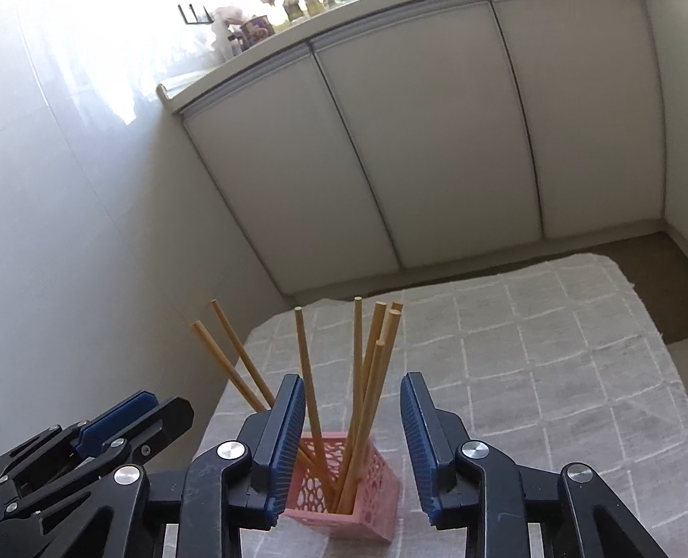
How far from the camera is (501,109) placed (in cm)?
63.8

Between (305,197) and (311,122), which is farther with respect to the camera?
(305,197)

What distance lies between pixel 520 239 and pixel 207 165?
82.4 cm

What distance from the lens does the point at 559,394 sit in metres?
0.291

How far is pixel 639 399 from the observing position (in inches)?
9.33

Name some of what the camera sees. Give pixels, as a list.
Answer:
- holder (352, 500)

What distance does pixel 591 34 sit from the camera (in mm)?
475

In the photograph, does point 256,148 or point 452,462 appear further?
point 256,148

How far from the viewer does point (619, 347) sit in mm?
289

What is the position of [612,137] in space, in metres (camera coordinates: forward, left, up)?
(0.599, -0.619, 0.337)

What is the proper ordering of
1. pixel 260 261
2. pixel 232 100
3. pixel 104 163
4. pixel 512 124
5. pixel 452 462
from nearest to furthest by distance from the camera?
pixel 452 462 < pixel 104 163 < pixel 512 124 < pixel 232 100 < pixel 260 261

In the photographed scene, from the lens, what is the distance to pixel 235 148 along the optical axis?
31.51 inches

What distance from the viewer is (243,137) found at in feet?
2.562

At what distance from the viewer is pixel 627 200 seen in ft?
2.229

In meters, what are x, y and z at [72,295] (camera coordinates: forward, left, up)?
(0.476, 0.463, -0.024)

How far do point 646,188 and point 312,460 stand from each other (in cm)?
96.7

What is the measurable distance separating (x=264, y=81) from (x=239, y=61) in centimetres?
7.7

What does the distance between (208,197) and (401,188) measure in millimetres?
480
